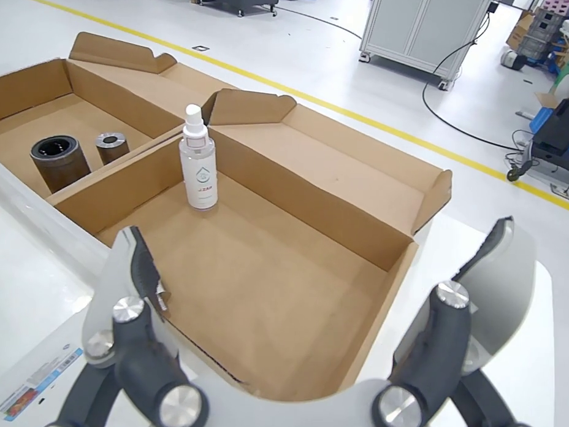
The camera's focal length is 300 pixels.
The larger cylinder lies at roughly 0.33m from the camera.
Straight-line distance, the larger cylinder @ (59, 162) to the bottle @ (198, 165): 0.16m.
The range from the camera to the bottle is 0.35m.
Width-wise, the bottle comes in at 0.04m.
